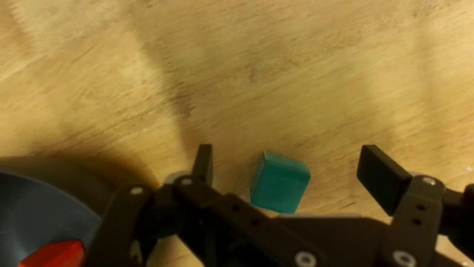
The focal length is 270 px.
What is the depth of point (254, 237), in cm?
7.7
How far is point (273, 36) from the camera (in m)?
0.184
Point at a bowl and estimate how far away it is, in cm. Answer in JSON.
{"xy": [37, 213], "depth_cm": 22.4}
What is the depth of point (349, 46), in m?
0.184
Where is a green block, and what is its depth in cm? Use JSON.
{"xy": [281, 184], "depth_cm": 18.5}
